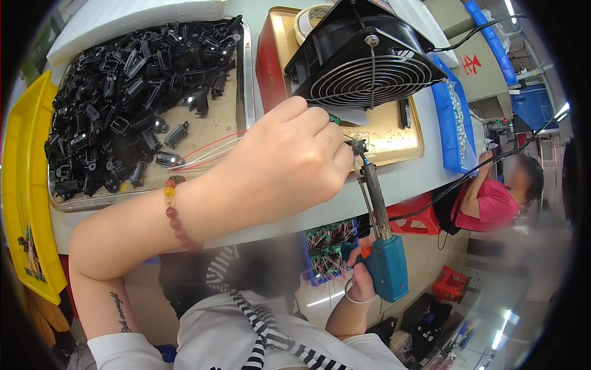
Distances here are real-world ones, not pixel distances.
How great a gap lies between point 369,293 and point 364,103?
231 mm

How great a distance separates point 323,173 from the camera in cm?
10.8

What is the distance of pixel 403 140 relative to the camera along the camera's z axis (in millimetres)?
242

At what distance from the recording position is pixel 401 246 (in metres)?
0.164

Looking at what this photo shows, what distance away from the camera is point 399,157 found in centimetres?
23.7

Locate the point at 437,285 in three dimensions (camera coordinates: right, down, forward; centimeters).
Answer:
(210.0, 146.3, 174.9)

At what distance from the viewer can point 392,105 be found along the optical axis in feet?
0.784

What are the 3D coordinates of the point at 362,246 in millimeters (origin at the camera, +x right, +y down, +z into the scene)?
(94, 81, 220)

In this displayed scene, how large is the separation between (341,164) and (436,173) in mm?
429

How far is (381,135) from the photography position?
0.226 meters

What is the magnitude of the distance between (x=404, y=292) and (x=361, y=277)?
61 millimetres

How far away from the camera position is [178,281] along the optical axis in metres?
0.324

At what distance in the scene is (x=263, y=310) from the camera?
0.268 metres

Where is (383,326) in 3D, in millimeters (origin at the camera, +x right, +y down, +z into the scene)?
(1008, 1527, 1393)

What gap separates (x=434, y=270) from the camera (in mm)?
1774
